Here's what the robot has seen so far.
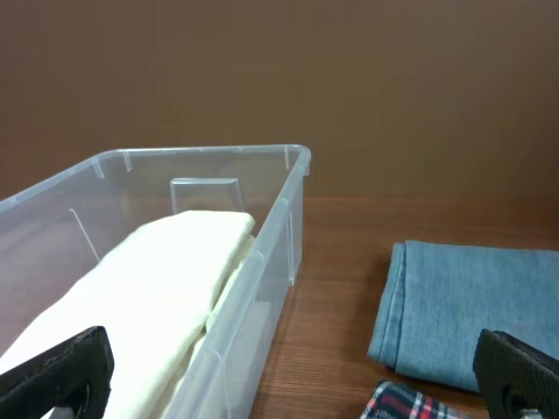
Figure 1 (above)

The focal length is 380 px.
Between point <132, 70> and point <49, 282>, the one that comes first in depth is point <49, 282>.
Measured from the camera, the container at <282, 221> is 290 mm away.
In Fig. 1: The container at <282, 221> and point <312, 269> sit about 175 mm from each other.
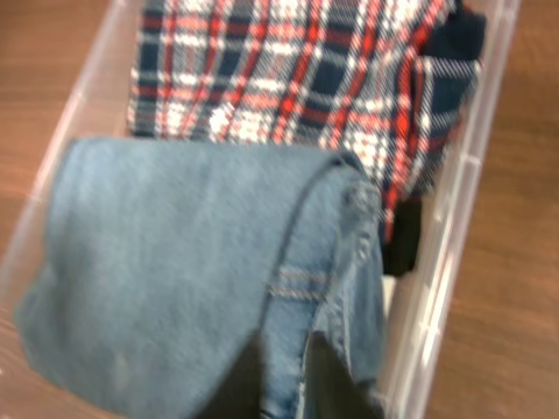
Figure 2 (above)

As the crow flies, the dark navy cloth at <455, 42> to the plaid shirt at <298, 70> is 90 mm.
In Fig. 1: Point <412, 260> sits 365 mm from the camera.
